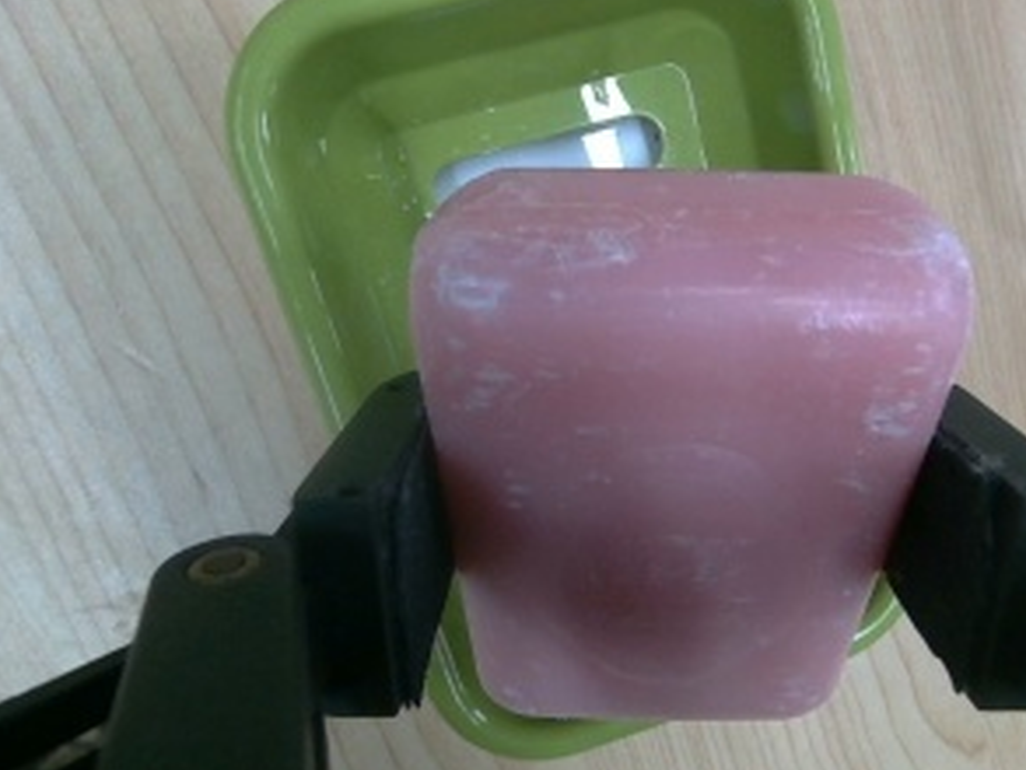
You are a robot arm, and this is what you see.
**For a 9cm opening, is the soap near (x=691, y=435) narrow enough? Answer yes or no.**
Yes.

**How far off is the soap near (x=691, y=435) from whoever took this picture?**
Somewhere near 6.8cm.

